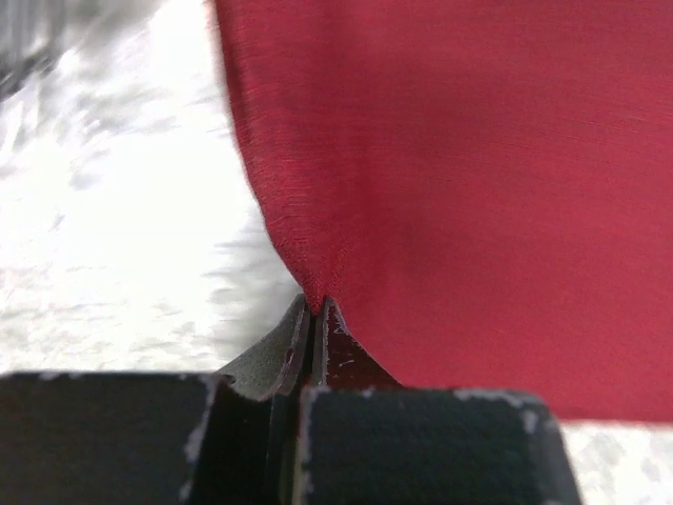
How far back from the lens is pixel x=300, y=161, in centimeters? Tell me briefly. -> Around 18 cm.
Is distance camera to pixel x=590, y=68 smaller than 30 cm? Return a boolean. -> true
Compute the depth of pixel x=426, y=275 in camera coordinates. [centimeters] Tell me briefly. -> About 21 cm.
Find the depth of pixel x=27, y=321. [centimeters] Tell me briefly. -> Roughly 20 cm from the viewpoint.
How far away does pixel x=185, y=225 sit from the point where this was shot, in centimeters? Tell me briefly. -> Approximately 19 cm.
What's the depth to pixel x=404, y=98, in centimeters? Tell me briefly. -> About 17 cm from the camera.
depth from camera for pixel x=567, y=218
[centimeters] Tell me briefly. -> I'd estimate 20 cm.
